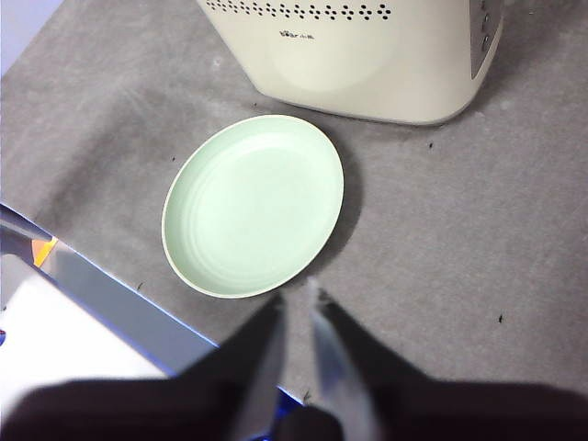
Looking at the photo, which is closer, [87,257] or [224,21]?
[224,21]

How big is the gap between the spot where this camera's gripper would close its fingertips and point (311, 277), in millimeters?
246

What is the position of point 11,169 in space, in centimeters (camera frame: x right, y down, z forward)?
(-43.4, -7.4, 62.3)

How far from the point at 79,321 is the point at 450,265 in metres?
0.392

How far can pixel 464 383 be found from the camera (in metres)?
0.059

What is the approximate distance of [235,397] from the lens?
0.217ft

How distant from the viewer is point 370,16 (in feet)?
0.945

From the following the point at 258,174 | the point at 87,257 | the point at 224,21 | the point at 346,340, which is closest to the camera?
the point at 346,340

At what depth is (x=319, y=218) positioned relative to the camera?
1.265 ft

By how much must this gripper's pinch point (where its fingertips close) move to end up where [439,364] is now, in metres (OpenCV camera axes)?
(0.105, 0.084, 0.181)

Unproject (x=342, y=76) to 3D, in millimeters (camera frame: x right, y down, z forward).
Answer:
(36, -124, 361)

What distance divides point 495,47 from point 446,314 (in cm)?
24.5

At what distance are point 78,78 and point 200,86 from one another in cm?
25.0

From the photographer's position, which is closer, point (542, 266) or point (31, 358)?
point (542, 266)

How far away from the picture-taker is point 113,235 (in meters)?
0.493

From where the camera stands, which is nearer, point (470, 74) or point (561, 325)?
point (561, 325)

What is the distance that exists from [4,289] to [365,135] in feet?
1.591

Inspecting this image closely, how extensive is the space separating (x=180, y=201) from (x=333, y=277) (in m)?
0.197

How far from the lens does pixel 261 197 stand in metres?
0.430

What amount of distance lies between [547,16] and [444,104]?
0.157 metres

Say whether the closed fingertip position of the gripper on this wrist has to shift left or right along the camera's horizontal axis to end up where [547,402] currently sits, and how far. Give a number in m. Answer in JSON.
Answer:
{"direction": "right", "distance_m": 0.033}

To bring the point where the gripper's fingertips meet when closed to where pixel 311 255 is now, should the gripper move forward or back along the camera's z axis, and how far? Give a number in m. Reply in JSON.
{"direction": "forward", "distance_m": 0.228}

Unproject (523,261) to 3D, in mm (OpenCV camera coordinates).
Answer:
(171, 33, 321)

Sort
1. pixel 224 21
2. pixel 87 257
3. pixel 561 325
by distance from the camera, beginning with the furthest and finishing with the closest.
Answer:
pixel 87 257
pixel 224 21
pixel 561 325

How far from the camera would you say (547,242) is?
12.62 inches

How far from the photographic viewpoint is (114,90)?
2.002 ft

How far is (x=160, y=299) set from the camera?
0.433 m
